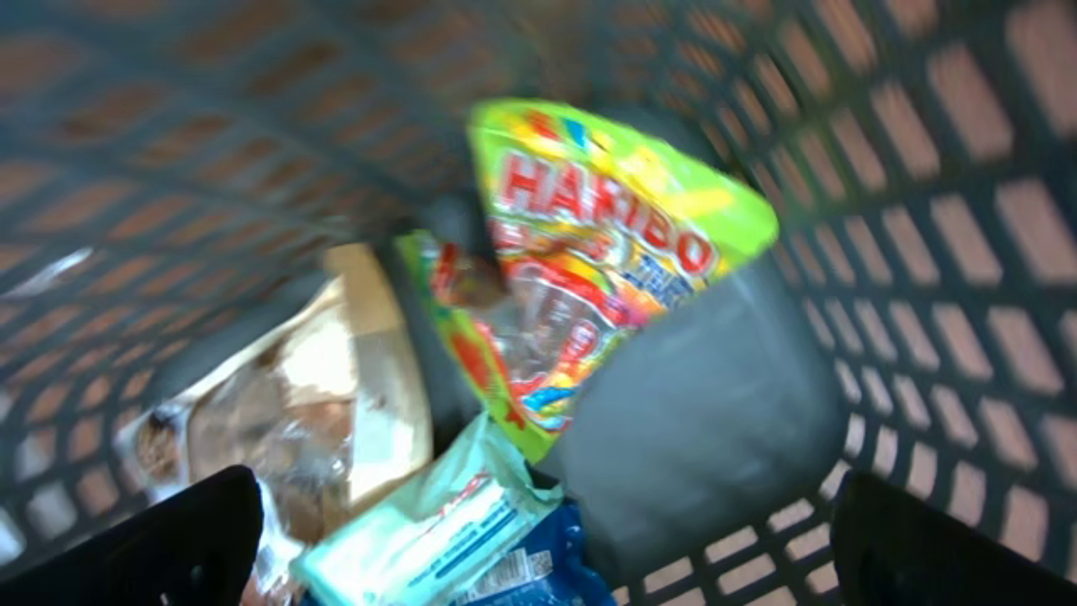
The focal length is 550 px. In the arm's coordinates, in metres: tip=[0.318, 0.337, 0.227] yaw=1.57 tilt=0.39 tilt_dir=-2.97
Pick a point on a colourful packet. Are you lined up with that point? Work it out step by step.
Colourful packet: at (541, 578)
Spot straight below the gripper: (562, 355)
Error right in the image ≈ -0.010 m
Error up in the image ≈ -0.121 m
Image right, in the arm's axes = (cos(yaw), sin(yaw)) = (cos(1.57), sin(1.57)) = (0.001, 1.000)
Image up, in the arm's axes = (-sin(yaw), cos(yaw)) = (-1.000, 0.001)
Move = error right × image right + error up × image up = -0.010 × (0.001, 1.000) + (-0.121) × (-1.000, 0.001) = (0.121, -0.010) m
Goal = tip + move = (0.318, 0.337) + (0.121, -0.010) = (0.439, 0.327) m
Distance to move = √(0.121² + (-0.010)²) = 0.121 m
Lined up (within 0.02 m)? 0.121 ≥ 0.02, so no
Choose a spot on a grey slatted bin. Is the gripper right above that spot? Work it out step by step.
Grey slatted bin: at (233, 133)
Spot straight below the gripper: (562, 355)
Error right in the image ≈ -0.097 m
Error up in the image ≈ 0.079 m
Image right, in the arm's axes = (cos(yaw), sin(yaw)) = (cos(1.57), sin(1.57)) = (0.001, 1.000)
Image up, in the arm's axes = (-sin(yaw), cos(yaw)) = (-1.000, 0.001)
Move = error right × image right + error up × image up = -0.097 × (0.001, 1.000) + 0.079 × (-1.000, 0.001) = (-0.079, -0.097) m
Goal = tip + move = (0.318, 0.337) + (-0.079, -0.097) = (0.239, 0.240) m
Distance to move = √((-0.079)² + (-0.097)²) = 0.125 m
Lined up (within 0.02 m)? 0.125 ≥ 0.02, so no
